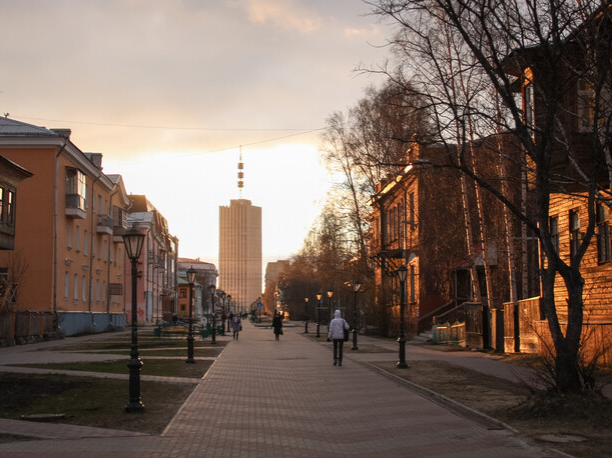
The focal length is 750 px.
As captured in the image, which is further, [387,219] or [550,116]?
[387,219]

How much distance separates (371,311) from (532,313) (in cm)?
2441

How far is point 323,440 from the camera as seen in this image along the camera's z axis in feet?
34.7

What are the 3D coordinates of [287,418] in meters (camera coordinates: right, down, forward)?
(-0.30, 3.20, 12.67)

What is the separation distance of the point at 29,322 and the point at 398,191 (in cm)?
2191

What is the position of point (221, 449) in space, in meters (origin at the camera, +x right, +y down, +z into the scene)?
(-1.08, 2.85, 9.72)

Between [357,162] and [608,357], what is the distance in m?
23.1

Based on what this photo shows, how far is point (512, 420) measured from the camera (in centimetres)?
1165

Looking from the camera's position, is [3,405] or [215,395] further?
[215,395]

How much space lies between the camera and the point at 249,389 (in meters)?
17.1

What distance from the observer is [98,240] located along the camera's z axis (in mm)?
57228

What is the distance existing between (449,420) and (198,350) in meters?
22.6

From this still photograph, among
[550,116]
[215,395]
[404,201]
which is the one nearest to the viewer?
[550,116]

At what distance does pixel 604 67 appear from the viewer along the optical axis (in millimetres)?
12895

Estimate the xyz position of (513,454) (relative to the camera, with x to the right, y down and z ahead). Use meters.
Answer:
(2.59, 2.82, 9.26)

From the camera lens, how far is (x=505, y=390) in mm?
15716

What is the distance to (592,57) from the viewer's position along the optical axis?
43.8ft

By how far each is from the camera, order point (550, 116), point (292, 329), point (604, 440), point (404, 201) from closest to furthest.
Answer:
point (604, 440)
point (550, 116)
point (404, 201)
point (292, 329)

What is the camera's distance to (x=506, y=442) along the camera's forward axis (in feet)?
33.1

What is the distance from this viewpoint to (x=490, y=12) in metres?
12.3

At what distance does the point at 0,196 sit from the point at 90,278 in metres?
17.8

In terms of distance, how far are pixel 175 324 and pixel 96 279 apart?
15.2 meters

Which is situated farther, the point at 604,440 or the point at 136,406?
the point at 136,406
